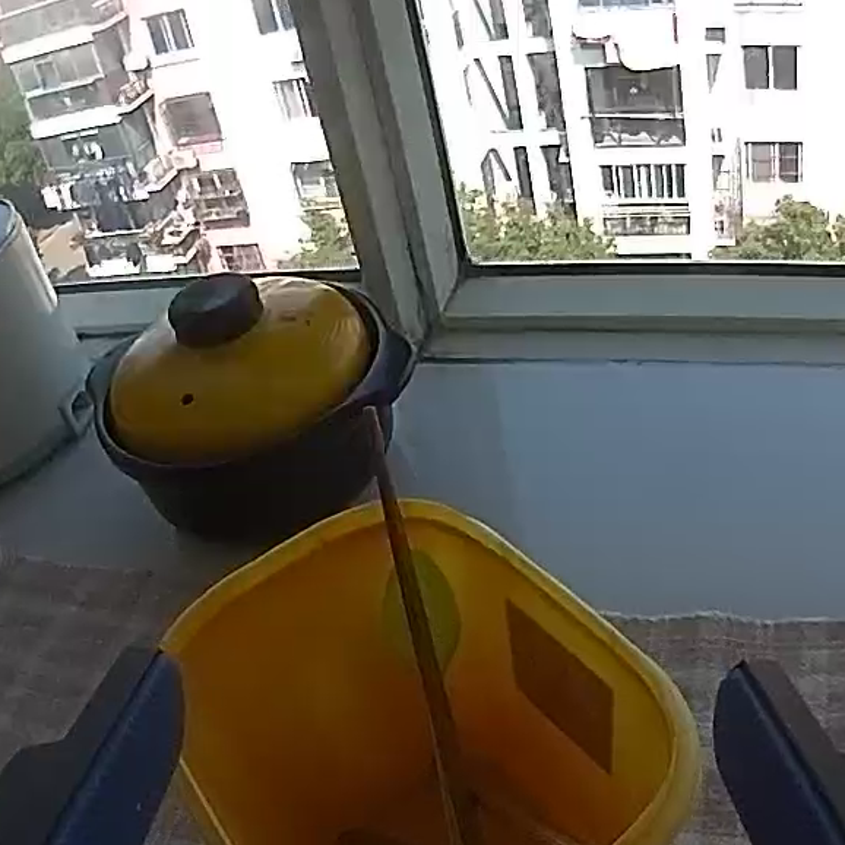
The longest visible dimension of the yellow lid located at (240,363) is 14.1 cm.
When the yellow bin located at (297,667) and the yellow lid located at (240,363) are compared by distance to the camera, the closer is the yellow bin.
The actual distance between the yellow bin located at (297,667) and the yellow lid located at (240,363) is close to 19.4 cm.
